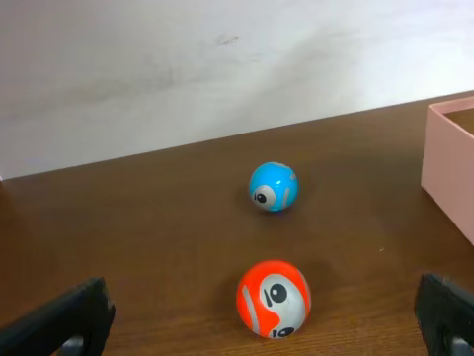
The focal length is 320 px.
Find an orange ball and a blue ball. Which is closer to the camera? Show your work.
Orange ball: pixel (273, 298), depth ≈ 22.5 cm
Blue ball: pixel (273, 188), depth ≈ 36.5 cm
Depths: 22.5 < 36.5
Closer: orange ball
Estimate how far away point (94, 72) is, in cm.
55.8
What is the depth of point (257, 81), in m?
0.579
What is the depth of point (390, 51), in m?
0.562
